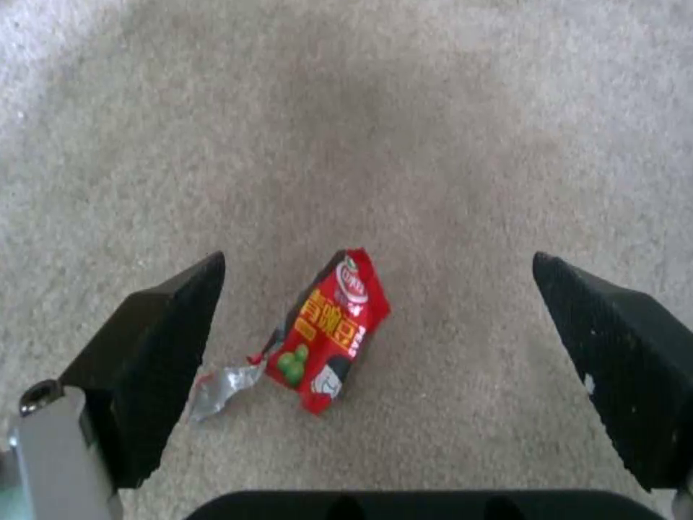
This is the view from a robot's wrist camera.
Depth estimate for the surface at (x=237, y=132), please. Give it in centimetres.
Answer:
roughly 24.8 centimeters
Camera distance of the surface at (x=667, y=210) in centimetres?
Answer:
roughly 21.3 centimeters
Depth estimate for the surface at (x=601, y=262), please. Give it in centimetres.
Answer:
roughly 20.5 centimeters
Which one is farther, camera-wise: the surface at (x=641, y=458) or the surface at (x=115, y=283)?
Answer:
the surface at (x=115, y=283)
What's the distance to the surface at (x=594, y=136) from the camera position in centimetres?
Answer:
roughly 23.4 centimeters
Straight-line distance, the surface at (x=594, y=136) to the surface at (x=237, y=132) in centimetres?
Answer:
roughly 24.3 centimeters
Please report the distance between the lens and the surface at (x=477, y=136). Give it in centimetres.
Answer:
roughly 23.9 centimeters
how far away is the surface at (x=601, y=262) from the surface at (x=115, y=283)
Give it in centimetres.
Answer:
roughly 29.2 centimeters
